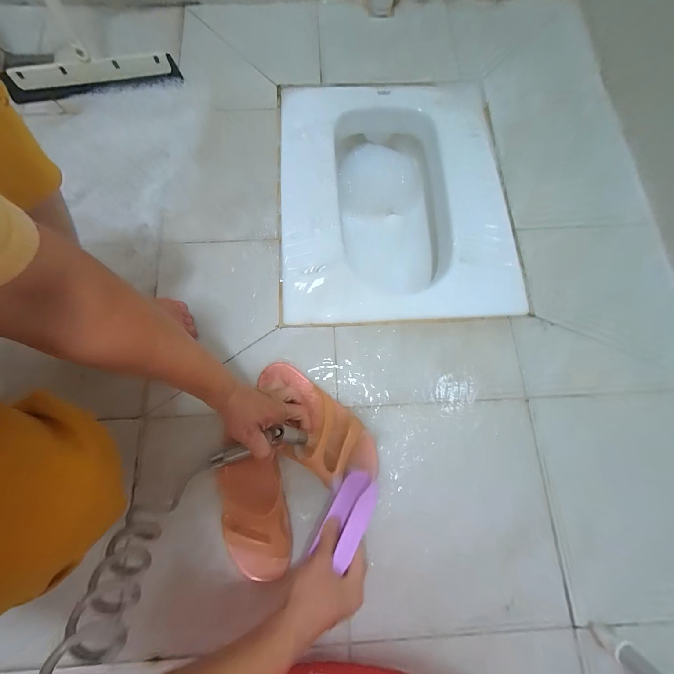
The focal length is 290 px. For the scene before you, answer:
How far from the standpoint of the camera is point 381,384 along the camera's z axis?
0.463m

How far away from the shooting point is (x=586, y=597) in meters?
0.397

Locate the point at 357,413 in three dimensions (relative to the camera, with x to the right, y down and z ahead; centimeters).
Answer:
(3.2, 12.0, 44.7)

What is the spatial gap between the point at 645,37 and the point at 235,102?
1.130 metres

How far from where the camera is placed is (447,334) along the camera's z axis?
48.3 centimetres

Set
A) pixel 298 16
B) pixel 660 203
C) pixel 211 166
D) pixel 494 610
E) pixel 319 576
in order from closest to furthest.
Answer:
pixel 319 576
pixel 494 610
pixel 211 166
pixel 298 16
pixel 660 203

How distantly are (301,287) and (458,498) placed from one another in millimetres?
425

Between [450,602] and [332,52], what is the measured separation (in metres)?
1.239

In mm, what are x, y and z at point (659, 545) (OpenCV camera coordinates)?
(463, 299, 412)

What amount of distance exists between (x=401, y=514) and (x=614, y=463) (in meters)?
0.350

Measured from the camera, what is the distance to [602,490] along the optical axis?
0.447 metres

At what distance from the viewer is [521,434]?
1.474 feet

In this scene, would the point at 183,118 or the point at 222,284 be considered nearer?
the point at 222,284

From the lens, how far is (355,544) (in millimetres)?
333

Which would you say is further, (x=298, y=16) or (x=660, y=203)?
(x=660, y=203)

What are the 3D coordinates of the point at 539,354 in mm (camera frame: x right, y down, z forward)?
(339, 29, 479)

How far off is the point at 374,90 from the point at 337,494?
30.66 inches

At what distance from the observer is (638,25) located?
0.792 m

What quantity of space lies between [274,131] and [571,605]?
0.927m

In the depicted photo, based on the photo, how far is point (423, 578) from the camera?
39.8 centimetres

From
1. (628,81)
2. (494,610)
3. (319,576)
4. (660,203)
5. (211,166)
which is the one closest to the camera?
(319,576)

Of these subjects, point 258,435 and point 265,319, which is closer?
point 258,435

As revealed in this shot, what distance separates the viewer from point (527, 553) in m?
0.413
